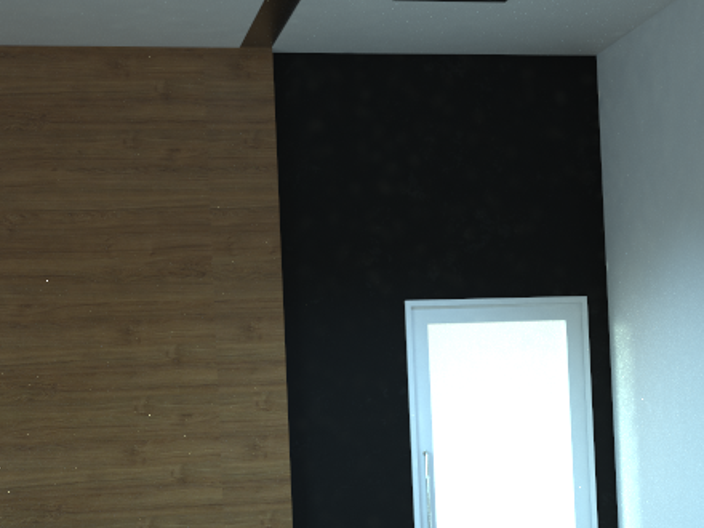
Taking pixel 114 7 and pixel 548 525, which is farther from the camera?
pixel 548 525

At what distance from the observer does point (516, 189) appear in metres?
9.13

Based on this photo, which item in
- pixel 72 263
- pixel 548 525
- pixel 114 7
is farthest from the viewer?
pixel 548 525

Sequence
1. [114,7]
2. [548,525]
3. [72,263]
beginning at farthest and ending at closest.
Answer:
1. [548,525]
2. [72,263]
3. [114,7]

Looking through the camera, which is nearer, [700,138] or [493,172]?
[700,138]

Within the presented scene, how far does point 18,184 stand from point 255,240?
1.44 m

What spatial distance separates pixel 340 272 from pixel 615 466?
7.10ft

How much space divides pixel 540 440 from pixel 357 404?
3.99ft

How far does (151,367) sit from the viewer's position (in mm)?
8370

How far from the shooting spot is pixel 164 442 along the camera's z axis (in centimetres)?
833

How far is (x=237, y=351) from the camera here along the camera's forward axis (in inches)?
335

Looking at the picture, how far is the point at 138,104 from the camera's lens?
8557 mm

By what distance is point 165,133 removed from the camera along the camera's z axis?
28.1ft

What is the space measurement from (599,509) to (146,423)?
294 cm

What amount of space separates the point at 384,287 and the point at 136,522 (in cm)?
211

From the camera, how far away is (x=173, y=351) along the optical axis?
842 centimetres

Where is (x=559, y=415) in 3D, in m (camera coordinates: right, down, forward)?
(1.32, 0.96, 9.03)

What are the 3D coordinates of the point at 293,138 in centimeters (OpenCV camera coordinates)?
(-36, -77, 885)

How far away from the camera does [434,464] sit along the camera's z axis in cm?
881

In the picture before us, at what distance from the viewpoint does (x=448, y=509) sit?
8.80 metres

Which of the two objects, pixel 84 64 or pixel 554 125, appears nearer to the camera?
pixel 84 64

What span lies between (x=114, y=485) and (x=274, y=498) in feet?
3.15

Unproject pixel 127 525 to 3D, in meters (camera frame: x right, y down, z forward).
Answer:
(-1.33, 1.54, 8.22)
